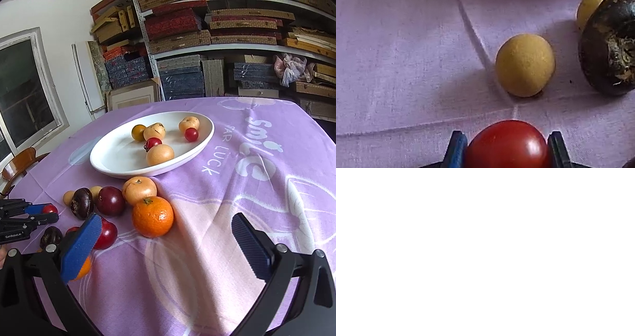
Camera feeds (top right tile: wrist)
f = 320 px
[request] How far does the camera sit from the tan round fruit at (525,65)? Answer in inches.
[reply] Its depth is about 5 in.
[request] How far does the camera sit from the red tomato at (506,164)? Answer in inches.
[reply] Its depth is about 4 in.
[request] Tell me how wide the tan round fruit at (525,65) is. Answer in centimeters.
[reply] It measures about 3 cm.
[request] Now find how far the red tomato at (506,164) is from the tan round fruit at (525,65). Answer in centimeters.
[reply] About 5 cm.
